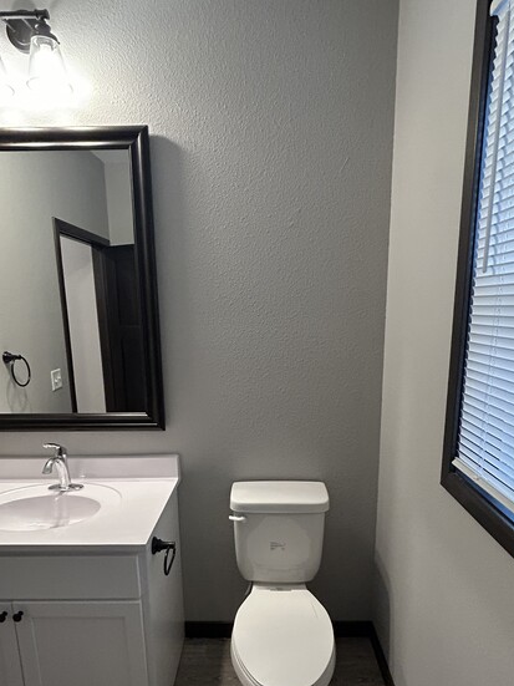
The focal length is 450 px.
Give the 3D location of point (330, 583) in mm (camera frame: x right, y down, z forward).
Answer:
(323, 1061, 1875)

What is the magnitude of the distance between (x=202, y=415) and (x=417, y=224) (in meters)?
1.03

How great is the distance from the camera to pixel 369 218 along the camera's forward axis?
1.77 m

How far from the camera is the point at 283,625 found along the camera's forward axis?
4.55 feet

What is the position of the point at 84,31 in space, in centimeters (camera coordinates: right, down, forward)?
(-59, -105, 171)

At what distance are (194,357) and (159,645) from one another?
1027 mm

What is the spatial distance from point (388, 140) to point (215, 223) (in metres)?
0.69

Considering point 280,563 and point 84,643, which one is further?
point 280,563

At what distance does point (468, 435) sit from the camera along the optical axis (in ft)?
3.52

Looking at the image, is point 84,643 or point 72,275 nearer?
point 84,643

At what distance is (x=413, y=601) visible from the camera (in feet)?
4.48

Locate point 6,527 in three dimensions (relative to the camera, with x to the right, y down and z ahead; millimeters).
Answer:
(-912, 678, 1579)

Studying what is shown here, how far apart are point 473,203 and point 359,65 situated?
0.91 metres

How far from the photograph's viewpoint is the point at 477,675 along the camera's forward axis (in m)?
0.95

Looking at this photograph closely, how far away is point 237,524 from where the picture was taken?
64.8 inches

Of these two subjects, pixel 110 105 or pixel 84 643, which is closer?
pixel 84 643

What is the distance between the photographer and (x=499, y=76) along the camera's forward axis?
3.33ft

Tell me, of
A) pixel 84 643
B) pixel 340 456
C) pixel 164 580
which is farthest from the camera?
pixel 340 456

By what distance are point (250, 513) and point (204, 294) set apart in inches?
33.4

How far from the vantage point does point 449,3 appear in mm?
1299

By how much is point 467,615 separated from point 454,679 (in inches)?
8.1

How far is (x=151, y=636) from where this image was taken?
51.9 inches

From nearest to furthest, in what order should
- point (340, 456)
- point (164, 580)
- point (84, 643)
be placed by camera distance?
point (84, 643) < point (164, 580) < point (340, 456)
